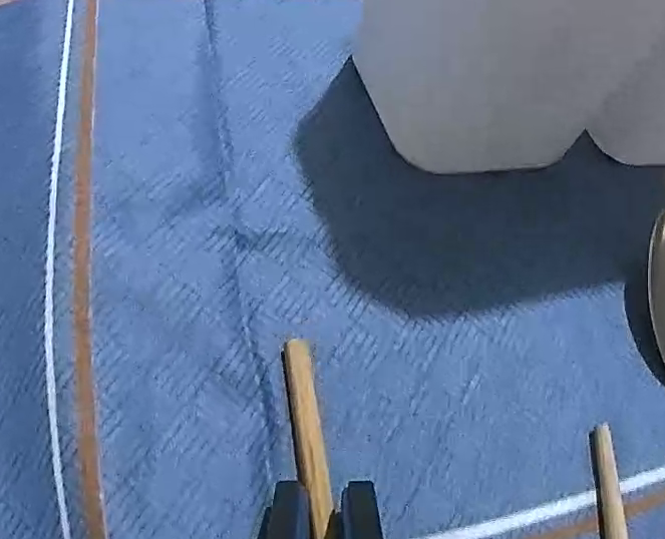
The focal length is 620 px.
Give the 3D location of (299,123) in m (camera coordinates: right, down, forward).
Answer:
(-0.010, -0.044, 0.182)

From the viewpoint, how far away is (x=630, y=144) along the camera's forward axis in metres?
0.201

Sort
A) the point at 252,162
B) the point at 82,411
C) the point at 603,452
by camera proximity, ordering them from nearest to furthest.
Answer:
1. the point at 82,411
2. the point at 603,452
3. the point at 252,162

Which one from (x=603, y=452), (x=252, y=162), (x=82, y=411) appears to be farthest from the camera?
(x=252, y=162)

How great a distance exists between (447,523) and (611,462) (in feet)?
0.160

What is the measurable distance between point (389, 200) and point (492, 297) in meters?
0.039

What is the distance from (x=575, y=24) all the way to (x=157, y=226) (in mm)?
115

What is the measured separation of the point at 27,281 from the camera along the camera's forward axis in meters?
0.136

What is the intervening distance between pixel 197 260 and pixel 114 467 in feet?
0.179

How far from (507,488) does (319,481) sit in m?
0.047

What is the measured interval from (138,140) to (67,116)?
0.024m

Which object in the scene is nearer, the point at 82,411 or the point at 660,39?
the point at 82,411

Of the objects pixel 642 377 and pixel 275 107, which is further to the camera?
pixel 275 107

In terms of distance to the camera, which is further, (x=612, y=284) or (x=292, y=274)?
(x=612, y=284)

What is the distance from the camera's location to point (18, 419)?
0.119 m

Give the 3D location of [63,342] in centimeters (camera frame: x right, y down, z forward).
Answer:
(-6.1, 1.5, 13.1)

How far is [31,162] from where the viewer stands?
0.506ft

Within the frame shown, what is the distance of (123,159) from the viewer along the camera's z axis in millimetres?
161

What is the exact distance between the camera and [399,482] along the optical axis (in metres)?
0.132

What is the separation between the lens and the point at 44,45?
18.0cm

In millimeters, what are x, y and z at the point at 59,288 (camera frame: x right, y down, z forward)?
(-65, 3, 137)

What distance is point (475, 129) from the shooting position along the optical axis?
16.5 centimetres

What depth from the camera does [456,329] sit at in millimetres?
157
